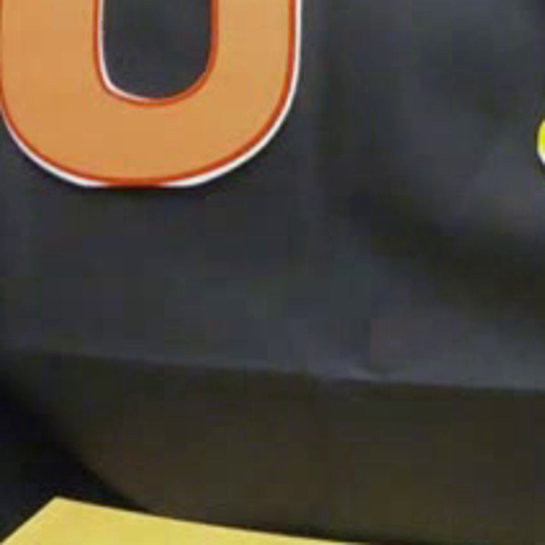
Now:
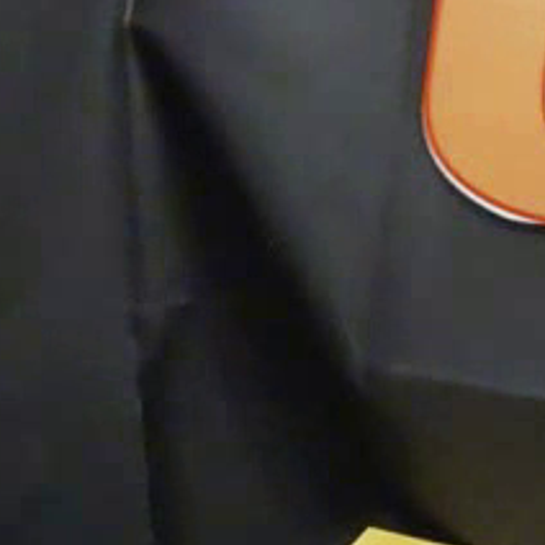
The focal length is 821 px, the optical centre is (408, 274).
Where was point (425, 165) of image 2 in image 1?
[7, 144]
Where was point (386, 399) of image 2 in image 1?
[21, 375]
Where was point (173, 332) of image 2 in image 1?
out of view
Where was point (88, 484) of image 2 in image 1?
out of view
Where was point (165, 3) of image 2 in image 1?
out of view
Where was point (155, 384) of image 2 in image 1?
out of view
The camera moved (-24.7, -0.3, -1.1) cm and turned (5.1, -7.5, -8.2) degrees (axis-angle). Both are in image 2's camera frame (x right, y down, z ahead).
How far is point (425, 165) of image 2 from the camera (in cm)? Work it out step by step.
Same point in image 1: (7, 144)
Lens distortion: too large to triangulate
Depth by eye ~ 67.8 cm
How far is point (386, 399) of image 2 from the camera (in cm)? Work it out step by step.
Same point in image 1: (21, 375)
Lens distortion: too large to triangulate
Depth by eye ~ 70.0 cm
